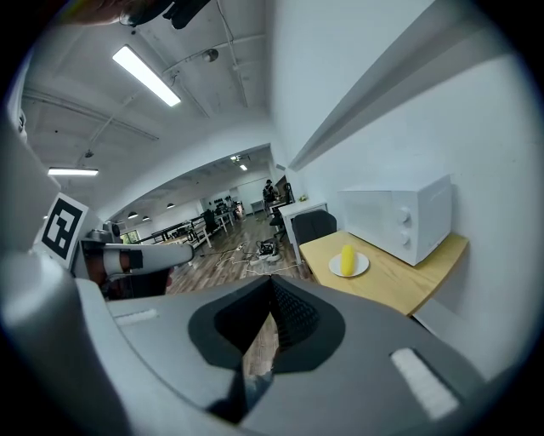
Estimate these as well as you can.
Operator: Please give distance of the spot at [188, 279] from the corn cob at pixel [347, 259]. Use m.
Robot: 2.800 m
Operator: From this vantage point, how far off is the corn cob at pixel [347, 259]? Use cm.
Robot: 42.6 cm
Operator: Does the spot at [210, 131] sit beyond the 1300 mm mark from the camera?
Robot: Yes
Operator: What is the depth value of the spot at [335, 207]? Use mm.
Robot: 1417 mm
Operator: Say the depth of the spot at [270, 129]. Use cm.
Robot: 253.8 cm
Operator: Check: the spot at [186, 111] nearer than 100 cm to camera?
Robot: No
